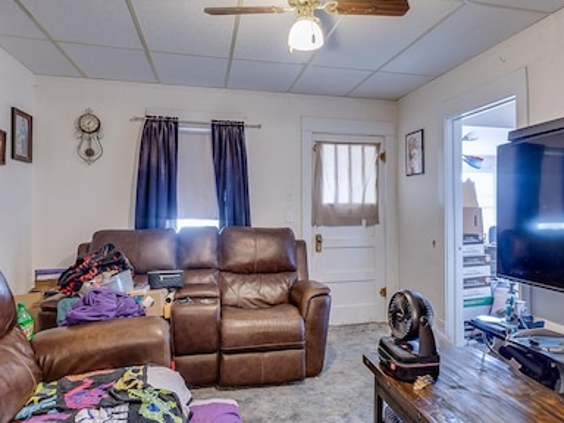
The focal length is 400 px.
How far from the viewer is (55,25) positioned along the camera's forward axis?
2.77 metres

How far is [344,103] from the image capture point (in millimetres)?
4311

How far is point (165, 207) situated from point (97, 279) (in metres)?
1.13

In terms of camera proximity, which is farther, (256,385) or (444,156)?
(444,156)

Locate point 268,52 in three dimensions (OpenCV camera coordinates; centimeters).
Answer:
(-9, -121, 305)

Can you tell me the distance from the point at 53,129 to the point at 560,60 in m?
4.08

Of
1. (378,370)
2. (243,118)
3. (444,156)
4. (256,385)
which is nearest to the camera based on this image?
(378,370)

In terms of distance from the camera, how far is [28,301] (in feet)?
9.97

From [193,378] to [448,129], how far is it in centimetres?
285

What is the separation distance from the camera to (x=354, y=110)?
433 cm

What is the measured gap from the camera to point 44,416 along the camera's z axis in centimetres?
156

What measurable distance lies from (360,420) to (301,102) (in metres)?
3.09

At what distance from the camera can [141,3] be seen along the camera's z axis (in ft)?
7.95

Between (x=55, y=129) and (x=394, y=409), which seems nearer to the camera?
(x=394, y=409)

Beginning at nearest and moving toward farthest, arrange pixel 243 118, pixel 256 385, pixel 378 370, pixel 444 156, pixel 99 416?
1. pixel 99 416
2. pixel 378 370
3. pixel 256 385
4. pixel 444 156
5. pixel 243 118

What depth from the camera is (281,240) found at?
354 cm

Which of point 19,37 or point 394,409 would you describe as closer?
point 394,409

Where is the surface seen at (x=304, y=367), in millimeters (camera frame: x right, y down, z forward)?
(181, 1140, 2886)

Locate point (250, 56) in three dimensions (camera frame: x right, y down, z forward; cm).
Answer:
(-23, -121, 316)

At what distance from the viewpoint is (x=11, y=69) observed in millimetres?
3355

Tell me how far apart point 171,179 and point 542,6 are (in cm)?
320

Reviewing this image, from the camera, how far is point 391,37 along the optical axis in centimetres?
272

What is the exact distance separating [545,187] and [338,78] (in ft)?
6.95
